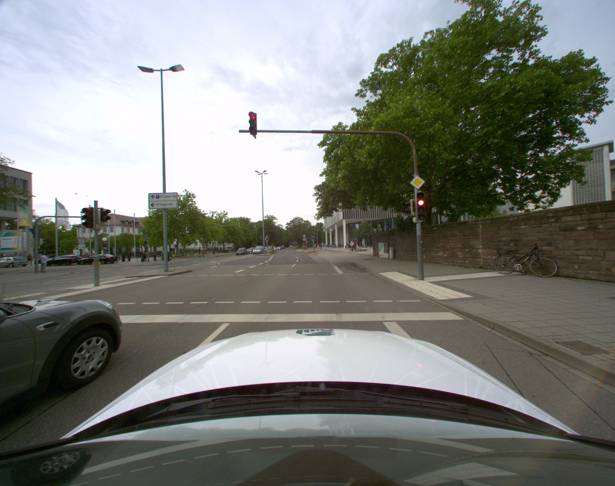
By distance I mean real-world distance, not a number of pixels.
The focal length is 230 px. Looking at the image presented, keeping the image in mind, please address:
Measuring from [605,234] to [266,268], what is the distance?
1437 centimetres

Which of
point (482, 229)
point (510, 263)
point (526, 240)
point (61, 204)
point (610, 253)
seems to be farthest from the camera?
point (61, 204)

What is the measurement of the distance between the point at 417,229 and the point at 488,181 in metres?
9.92

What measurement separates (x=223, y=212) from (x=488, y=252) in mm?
71105

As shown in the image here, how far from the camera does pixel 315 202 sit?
19.6 meters

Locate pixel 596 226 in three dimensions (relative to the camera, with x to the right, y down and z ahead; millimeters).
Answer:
(8209, -428, 6630)

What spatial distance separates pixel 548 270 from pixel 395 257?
11266 millimetres

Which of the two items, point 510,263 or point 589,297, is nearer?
point 589,297

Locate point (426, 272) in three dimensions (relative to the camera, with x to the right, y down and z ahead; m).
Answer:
(5.33, 1.41, 10.73)

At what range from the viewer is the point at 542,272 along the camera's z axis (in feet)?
26.4

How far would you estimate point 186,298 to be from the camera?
22.3 ft

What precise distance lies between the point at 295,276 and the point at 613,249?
10.4 metres

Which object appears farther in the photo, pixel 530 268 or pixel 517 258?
pixel 517 258

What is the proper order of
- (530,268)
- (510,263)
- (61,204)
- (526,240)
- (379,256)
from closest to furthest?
(530,268), (526,240), (510,263), (379,256), (61,204)

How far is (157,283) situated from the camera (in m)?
9.52

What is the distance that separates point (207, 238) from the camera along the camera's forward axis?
54689mm

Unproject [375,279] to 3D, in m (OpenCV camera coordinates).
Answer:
(2.66, 1.58, 9.66)

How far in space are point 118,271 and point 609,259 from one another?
27.1 metres

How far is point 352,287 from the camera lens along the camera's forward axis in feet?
26.3

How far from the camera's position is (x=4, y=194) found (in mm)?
22086

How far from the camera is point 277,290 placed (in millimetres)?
7750

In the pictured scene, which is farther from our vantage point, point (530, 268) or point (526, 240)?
point (526, 240)

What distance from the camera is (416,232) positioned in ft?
51.7
